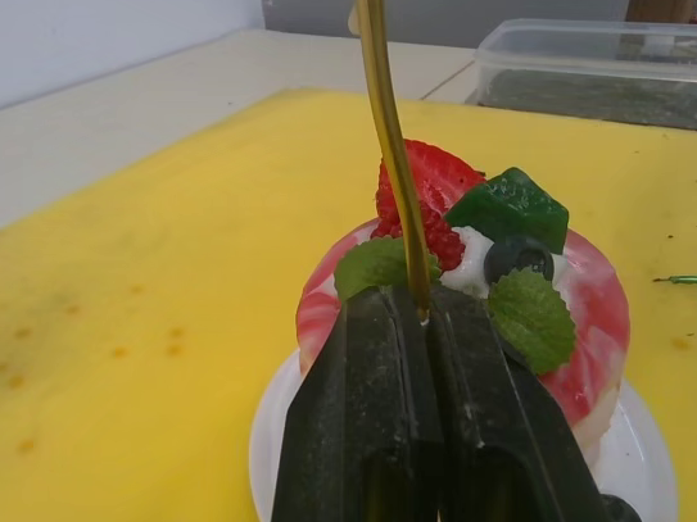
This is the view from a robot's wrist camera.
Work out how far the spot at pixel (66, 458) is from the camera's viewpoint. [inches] 6 in
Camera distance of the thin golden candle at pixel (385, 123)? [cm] 8 cm
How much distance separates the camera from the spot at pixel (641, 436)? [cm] 13 cm
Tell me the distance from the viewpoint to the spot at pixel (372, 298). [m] 0.09 m
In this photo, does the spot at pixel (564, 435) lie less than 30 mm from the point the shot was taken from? no
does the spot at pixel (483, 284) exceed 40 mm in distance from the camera yes
